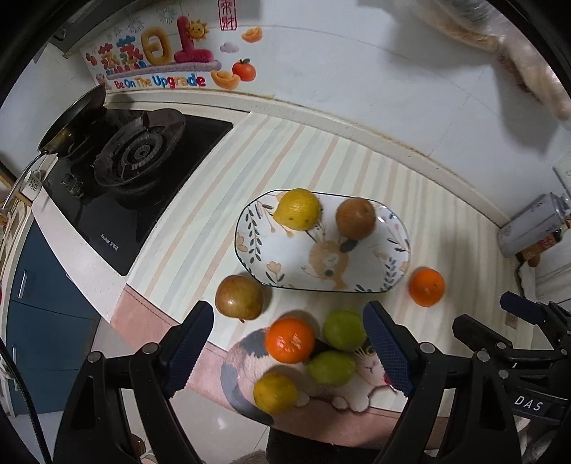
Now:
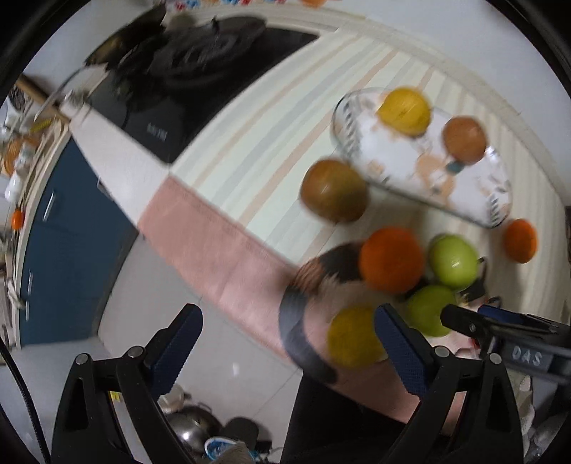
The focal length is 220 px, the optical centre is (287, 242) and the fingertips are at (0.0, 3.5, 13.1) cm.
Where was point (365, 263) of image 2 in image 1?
[269, 345]
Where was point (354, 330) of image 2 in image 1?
[274, 387]
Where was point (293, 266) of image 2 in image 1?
[223, 351]
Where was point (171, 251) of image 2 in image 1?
[139, 344]
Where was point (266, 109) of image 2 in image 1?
[190, 220]
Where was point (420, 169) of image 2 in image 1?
[313, 258]
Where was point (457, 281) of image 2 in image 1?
[346, 346]
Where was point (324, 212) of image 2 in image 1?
[234, 316]
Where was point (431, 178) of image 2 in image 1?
[324, 264]
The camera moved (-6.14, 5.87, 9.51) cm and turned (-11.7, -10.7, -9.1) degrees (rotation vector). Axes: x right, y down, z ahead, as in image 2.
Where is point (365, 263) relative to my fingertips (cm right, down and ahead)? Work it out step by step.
In image 1: (269, 345)
Lens distortion: too large to triangulate
Estimated depth ≈ 18.6 cm
Right of the camera ≈ 7.0 cm
Down from the camera ≈ 1.9 cm
Offset = (right, down, depth) − fingertips = (7.0, 1.9, 18.6) − (0.0, 3.5, 13.1) = (7.0, -1.6, 5.5) cm
Is that point where the fingertips would close? no
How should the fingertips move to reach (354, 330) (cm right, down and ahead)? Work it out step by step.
In image 1: (274, 387)
Lens distortion: too large to triangulate
Estimated depth ≈ 16.7 cm
Right of the camera ≈ 5.6 cm
Down from the camera ≈ 7.3 cm
Offset = (right, down, depth) − fingertips = (5.6, 7.3, 16.7) − (0.0, 3.5, 13.1) = (5.6, 3.8, 3.6) cm
Is that point where the fingertips would close? no
